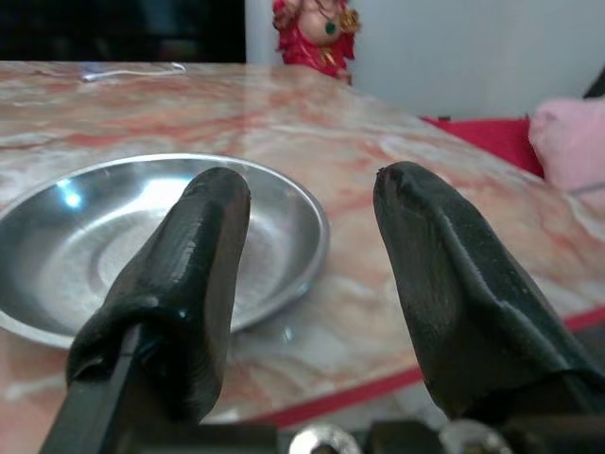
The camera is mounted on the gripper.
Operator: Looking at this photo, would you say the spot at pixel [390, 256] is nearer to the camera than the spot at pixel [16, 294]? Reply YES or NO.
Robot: YES.
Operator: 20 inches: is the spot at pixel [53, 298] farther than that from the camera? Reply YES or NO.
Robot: NO.
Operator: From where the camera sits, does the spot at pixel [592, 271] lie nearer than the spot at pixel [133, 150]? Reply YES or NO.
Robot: YES.
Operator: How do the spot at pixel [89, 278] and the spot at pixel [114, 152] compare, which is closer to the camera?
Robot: The spot at pixel [89, 278].
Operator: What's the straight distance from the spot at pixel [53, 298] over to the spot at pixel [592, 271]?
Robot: Approx. 14.5 inches.
